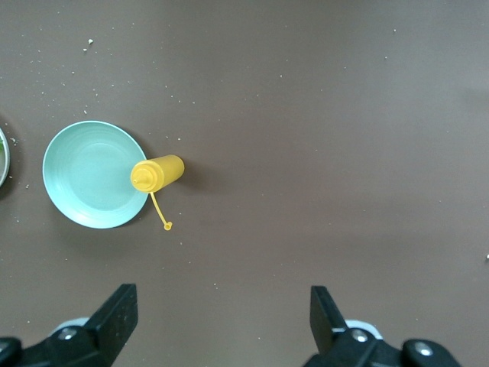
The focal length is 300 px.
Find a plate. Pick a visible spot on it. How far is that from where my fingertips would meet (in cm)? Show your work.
Where the fingertips would meet: pixel (227, 292), depth ≈ 16.4 cm
Plate: pixel (90, 158), depth ≈ 55.0 cm
Forward = object depth - fingertip depth = 55.0 - 16.4 = 38.6 cm
Right of the fingertips ≈ -28.1 cm
Down from the fingertips ≈ -10.9 cm
Straight-line distance = sqrt(forward^2 + right^2 + down^2) = sqrt(38.6^2 + (-28.1)^2 + (-10.9)^2) = 49.0 cm
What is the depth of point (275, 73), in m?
0.522
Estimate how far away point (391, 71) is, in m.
0.518
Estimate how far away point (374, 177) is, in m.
0.552
